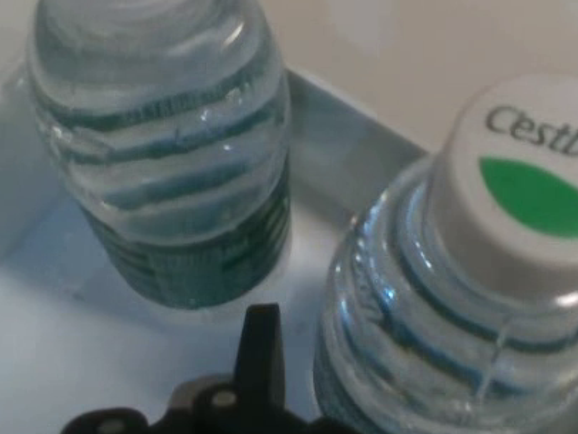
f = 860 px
farther item, the surface at <148, 352> vs the surface at <335, 78>: The surface at <335, 78>.
real distance the surface at <521, 177> to the surface at <148, 352>: 200 mm.
camera range to the surface at <209, 214>: 213 mm.
point-to-point distance the surface at <309, 189>–the surface at <395, 426>: 143 mm.
the surface at <395, 426> range from camera: 196 mm.
